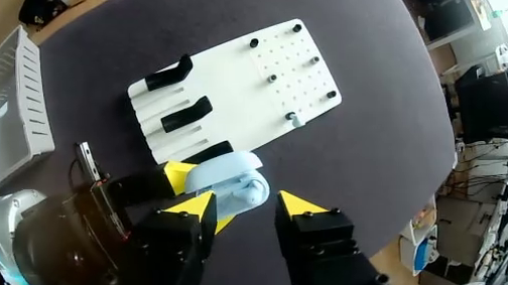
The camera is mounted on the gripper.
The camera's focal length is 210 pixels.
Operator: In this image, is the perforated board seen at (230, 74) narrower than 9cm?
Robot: nope
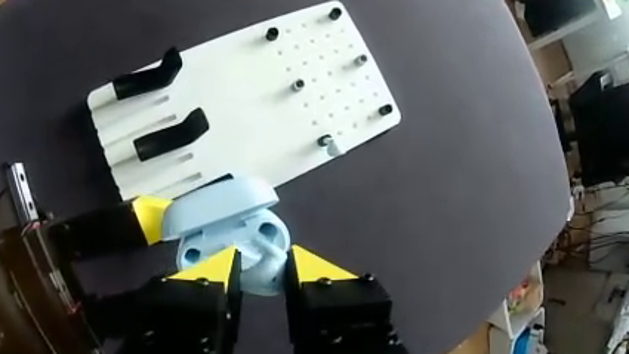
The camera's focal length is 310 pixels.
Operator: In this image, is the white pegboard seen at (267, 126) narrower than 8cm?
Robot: nope
